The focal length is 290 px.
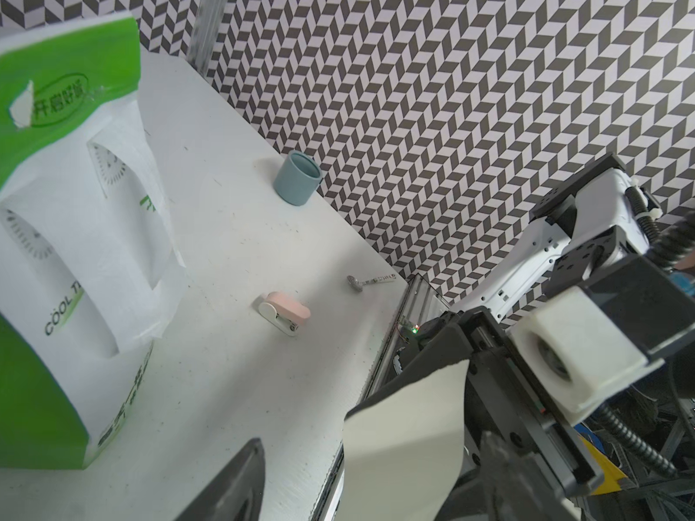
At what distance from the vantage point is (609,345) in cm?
9.0

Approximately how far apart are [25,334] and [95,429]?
0.086m

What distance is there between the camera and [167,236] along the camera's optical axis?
0.200 m

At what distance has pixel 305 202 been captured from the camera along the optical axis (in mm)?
652

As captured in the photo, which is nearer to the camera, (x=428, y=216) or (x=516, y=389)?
(x=516, y=389)

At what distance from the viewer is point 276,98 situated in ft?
2.419

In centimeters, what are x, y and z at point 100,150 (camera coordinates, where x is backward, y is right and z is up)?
(-15.2, -12.0, 5.0)

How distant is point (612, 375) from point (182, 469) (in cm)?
32.4

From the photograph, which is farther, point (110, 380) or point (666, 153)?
point (666, 153)

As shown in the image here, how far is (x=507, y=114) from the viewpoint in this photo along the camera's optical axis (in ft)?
1.877

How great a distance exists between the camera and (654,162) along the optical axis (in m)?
0.510

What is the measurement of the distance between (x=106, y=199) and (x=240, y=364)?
24.4cm

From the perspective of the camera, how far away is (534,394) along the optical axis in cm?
14.7

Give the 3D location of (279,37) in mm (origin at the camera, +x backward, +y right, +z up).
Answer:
(-680, -146, 456)

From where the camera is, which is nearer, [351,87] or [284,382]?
[284,382]

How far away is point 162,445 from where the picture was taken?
0.263 m

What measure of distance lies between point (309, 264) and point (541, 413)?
0.433 meters

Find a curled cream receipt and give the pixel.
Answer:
[405,433]
